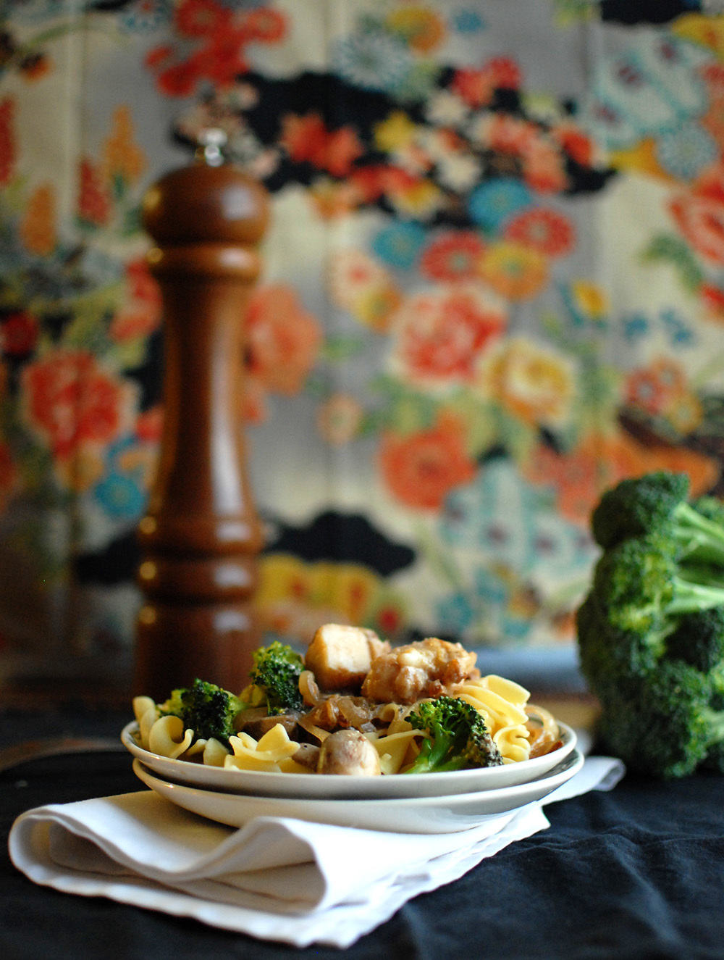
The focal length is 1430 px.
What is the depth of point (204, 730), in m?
0.630
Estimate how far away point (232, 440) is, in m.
0.941
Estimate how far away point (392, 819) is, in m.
0.567
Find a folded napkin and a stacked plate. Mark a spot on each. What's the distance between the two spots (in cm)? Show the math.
Folded napkin: at (263, 863), depth ≈ 55.7 cm
Stacked plate: at (355, 792), depth ≈ 56.4 cm
Gap across the image ≈ 4.4 cm
Depth gap = 56.4 − 55.7 = 0.7 cm
Straight-line distance = √(gap across the image² + depth gap²) = √(4.4² + 0.7²) = 4.5 cm
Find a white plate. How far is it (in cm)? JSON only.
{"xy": [347, 783], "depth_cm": 56.0}
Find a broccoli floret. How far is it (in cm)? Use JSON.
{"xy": [452, 736], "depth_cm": 59.4}
